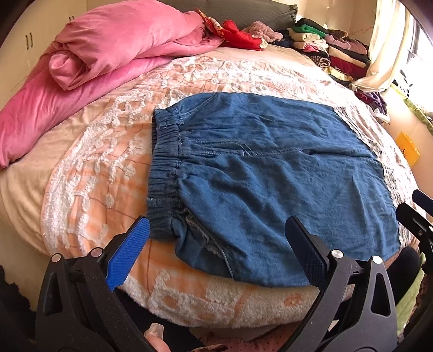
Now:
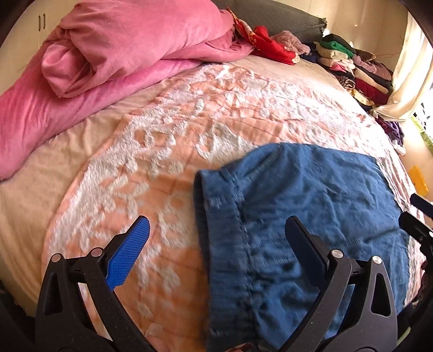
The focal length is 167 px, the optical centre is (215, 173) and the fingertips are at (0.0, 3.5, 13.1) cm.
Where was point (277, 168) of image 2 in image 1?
[211, 105]
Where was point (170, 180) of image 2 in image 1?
[139, 125]
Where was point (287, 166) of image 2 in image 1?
[219, 103]
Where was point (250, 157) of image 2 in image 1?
[188, 100]
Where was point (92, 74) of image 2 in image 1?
[88, 71]
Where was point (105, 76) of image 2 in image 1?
[97, 71]
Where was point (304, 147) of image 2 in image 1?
[240, 94]
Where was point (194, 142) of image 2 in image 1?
[157, 103]
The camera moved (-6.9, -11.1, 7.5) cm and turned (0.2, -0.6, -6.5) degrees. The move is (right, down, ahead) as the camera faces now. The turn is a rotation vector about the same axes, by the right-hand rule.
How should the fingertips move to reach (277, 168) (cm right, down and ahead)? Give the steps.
Same point in image 1: (211, 105)
Lens distortion: too large to triangulate
Depth by eye ≈ 20.0 cm
Right of the camera ≈ 7.8 cm
Down from the camera ≈ -0.6 cm
From the fingertips = (right, down, depth) - fingertips = (7.8, -0.6, 20.0) - (0.0, 3.5, 13.1) = (7.8, -4.1, 6.9) cm
Would closing now pinch that exact spot? no
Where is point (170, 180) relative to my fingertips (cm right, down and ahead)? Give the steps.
Same point in image 1: (139, 125)
Lens distortion: too large to triangulate
Depth by eye ≈ 20.0 cm
Right of the camera ≈ -5.6 cm
Down from the camera ≈ 0.9 cm
From the fingertips = (right, down, depth) - fingertips = (-5.6, 0.9, 20.0) - (0.0, 3.5, 13.1) = (-5.6, -2.6, 6.9) cm
Would closing now pinch that exact spot? no
